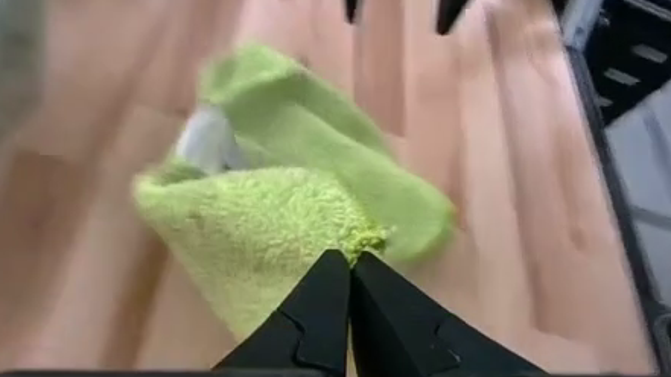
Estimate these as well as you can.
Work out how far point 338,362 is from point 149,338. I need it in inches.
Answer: 7 in
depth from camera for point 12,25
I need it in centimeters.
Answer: 21 cm
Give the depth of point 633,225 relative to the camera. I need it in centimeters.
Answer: 40 cm
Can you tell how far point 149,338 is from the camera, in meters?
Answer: 0.22 m
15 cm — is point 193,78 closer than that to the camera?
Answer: no
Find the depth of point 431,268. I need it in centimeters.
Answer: 30 cm
